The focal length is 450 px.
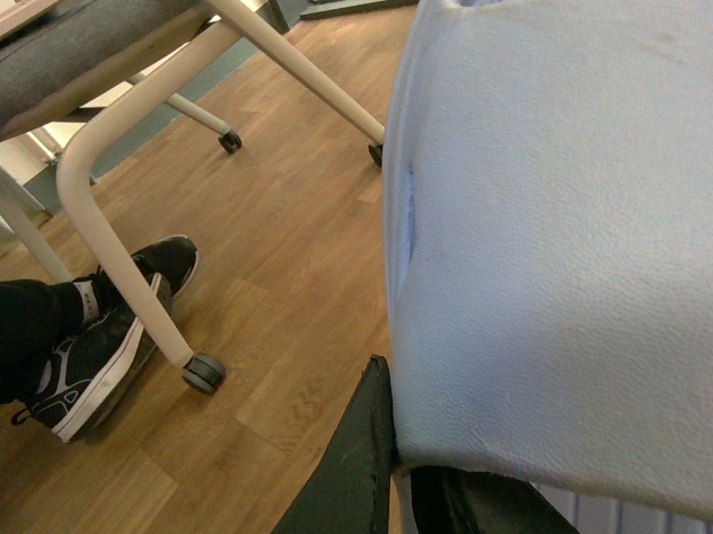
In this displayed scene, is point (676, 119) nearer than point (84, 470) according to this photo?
Yes

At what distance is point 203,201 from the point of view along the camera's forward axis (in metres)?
1.106

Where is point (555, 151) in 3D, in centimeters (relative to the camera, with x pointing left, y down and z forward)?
(-2.9, -1.7, 6.5)

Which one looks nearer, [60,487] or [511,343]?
[511,343]

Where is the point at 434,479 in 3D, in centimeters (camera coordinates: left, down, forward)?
(-1.1, 3.0, 6.3)

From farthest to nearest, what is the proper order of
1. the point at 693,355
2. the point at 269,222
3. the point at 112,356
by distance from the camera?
the point at 269,222, the point at 112,356, the point at 693,355

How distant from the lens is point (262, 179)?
1077mm

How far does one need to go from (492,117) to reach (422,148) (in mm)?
12

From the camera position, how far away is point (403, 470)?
0.072 metres

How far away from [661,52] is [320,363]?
609 mm

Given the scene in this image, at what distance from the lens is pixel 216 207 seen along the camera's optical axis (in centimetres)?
106.3

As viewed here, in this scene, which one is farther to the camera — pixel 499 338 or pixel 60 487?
pixel 60 487

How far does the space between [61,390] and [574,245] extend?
0.747 m

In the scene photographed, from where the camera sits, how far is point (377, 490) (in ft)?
0.196

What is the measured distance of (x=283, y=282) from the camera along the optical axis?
798 millimetres

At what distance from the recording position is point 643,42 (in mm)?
68

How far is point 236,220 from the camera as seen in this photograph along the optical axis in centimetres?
99.3

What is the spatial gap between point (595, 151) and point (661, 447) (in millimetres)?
40

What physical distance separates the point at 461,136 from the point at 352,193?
2.759 ft

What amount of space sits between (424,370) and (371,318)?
597 mm

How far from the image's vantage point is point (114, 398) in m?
0.665

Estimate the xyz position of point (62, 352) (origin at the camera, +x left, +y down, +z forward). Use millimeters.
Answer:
(434, 126, 655)

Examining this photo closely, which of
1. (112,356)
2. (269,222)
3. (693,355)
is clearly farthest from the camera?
(269,222)
